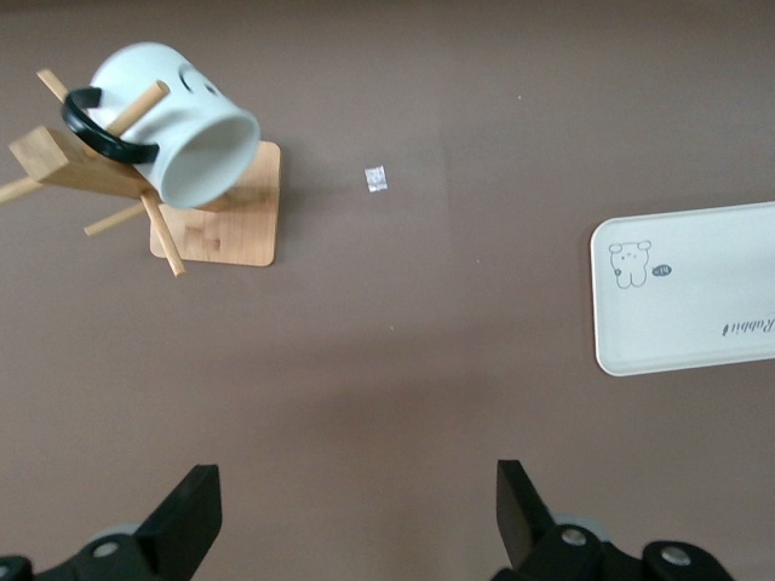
The black loop handle: how do the jaws need to move on all three axes to get there? 0.161 m to the left, 0.142 m up, 0.147 m forward
How far across, left or right, is the cup from the jaws? 0.127 m to the left
Does the TCP fall short of the cup after 0.3 m along its heading? no
